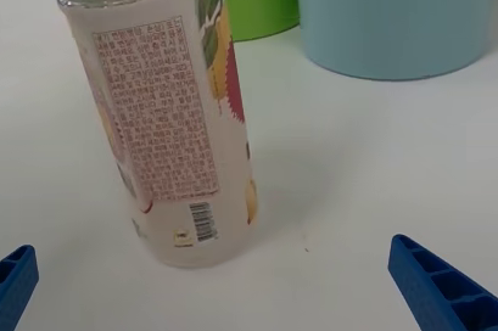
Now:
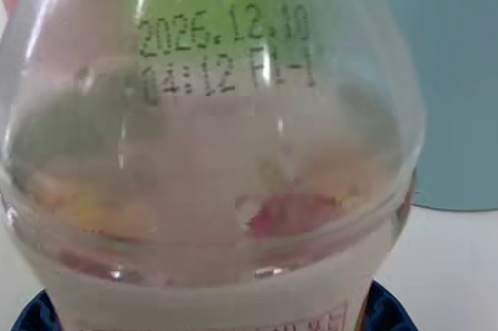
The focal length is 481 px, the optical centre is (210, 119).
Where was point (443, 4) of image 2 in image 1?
out of view
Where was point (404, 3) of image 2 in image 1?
out of view
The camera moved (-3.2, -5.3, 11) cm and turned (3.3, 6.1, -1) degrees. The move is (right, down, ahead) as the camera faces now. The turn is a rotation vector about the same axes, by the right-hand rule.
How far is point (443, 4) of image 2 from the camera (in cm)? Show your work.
In image 1: out of view, so can't triangulate
Depth ≈ 20.2 cm
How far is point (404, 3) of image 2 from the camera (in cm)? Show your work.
In image 1: out of view, so can't triangulate
Depth ≈ 21.1 cm
